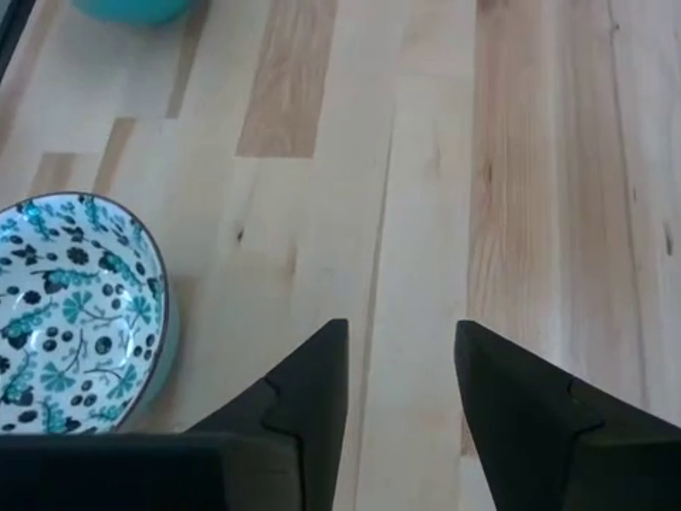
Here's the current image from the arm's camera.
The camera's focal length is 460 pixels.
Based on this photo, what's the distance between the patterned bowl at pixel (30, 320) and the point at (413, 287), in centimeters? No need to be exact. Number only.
19
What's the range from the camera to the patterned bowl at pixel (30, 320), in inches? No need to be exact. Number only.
9
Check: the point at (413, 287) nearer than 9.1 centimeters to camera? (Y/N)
N.
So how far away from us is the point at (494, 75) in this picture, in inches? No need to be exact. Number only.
10
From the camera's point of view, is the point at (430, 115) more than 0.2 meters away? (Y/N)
Y.
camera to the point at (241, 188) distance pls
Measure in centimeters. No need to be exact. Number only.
26
